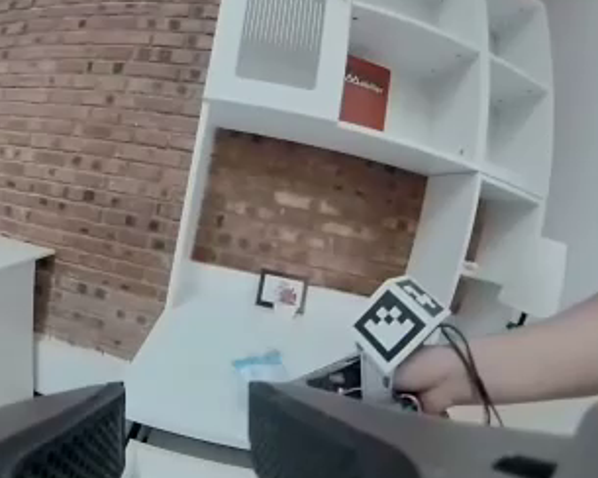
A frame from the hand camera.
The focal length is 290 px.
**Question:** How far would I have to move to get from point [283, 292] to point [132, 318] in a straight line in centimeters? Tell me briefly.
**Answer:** Just about 58.5 cm.

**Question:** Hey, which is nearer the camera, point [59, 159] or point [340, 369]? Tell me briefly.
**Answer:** Point [340, 369] is nearer the lens.

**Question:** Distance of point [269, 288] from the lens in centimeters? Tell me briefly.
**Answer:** Point [269, 288] sits about 92.6 cm away.

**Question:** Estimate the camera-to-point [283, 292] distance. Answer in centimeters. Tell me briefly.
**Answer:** About 87.1 cm.

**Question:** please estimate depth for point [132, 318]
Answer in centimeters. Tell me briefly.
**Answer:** About 96.0 cm.

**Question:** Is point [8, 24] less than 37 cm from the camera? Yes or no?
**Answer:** no

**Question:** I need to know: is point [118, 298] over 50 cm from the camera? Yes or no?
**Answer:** yes

